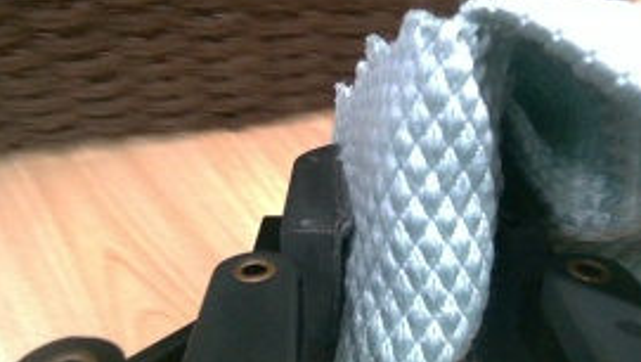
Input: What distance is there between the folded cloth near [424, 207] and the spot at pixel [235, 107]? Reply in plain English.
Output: Around 17.5 centimetres.
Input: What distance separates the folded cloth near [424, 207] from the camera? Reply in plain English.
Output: Roughly 6.8 centimetres from the viewpoint.
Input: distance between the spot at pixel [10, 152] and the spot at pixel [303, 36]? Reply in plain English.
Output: Straight line: 14.1 centimetres.
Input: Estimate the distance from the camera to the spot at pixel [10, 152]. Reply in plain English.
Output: It's 23.3 centimetres away.
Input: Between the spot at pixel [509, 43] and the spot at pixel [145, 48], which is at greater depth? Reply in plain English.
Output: The spot at pixel [145, 48] is further away.
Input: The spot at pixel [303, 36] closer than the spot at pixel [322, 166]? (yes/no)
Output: No.
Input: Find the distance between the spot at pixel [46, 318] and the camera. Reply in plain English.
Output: Looks like 20.2 centimetres.
